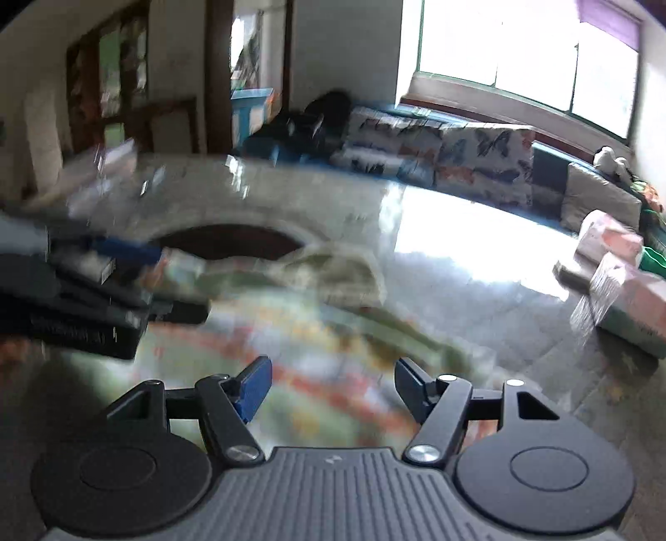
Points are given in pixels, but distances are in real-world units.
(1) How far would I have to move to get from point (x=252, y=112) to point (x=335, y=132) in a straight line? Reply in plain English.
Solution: The direct distance between point (x=252, y=112) and point (x=335, y=132) works out to 1.94 meters.
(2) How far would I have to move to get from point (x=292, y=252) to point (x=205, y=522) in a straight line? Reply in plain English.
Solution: The direct distance between point (x=292, y=252) and point (x=205, y=522) works out to 0.28 meters.
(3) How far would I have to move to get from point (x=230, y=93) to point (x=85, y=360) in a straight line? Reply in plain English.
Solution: The direct distance between point (x=230, y=93) and point (x=85, y=360) works out to 2.91 meters.
